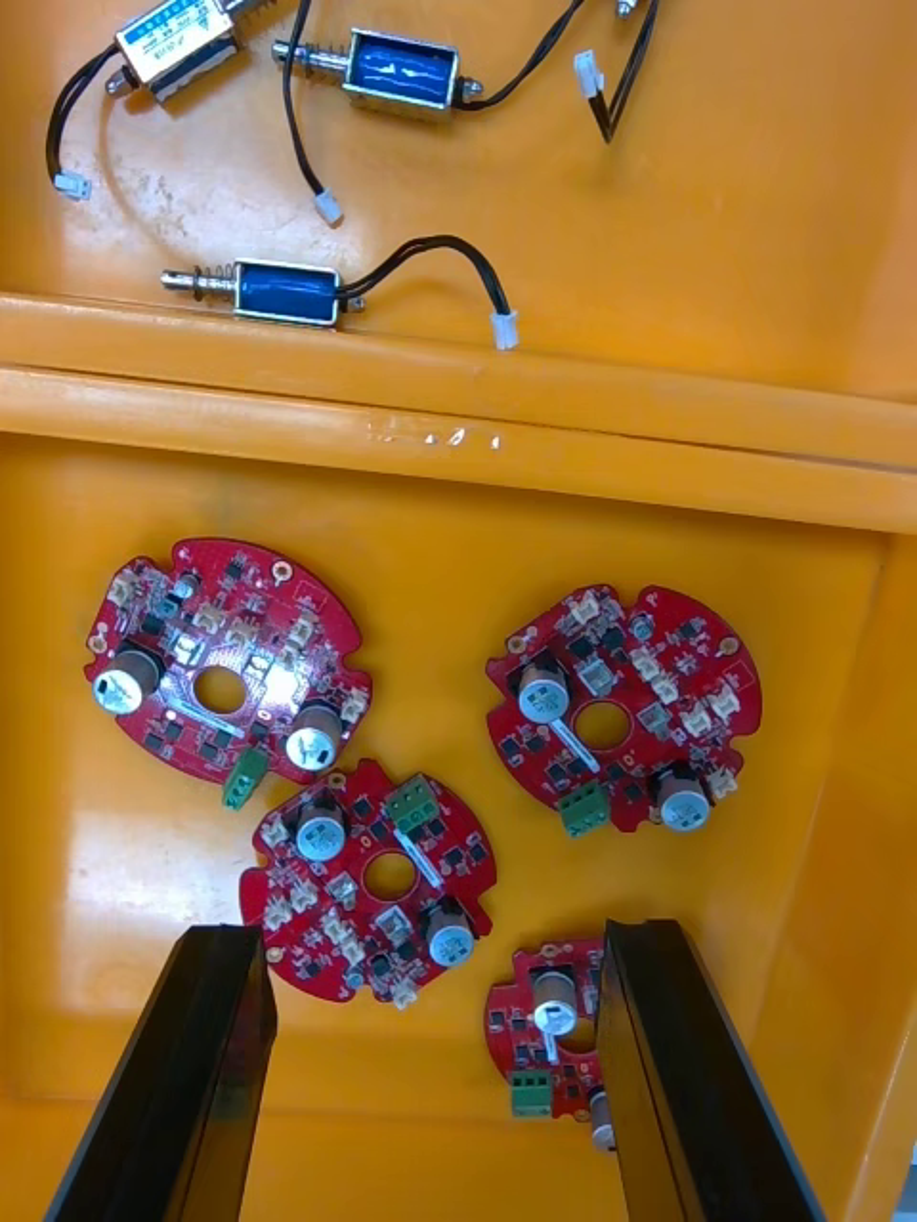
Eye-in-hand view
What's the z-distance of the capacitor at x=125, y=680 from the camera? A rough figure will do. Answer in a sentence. The distance between the camera and the capacitor at x=125, y=680 comes out to 230 millimeters.
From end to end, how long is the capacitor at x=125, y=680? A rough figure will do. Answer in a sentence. Lengthwise, the capacitor at x=125, y=680 comes in at around 21 millimeters.
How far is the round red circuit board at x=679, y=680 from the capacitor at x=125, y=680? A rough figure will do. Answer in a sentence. The distance separating the round red circuit board at x=679, y=680 and the capacitor at x=125, y=680 is roughly 177 millimeters.
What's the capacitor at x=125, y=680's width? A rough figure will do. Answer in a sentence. The capacitor at x=125, y=680 has a width of 15 millimeters.
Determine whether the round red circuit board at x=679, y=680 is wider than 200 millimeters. no
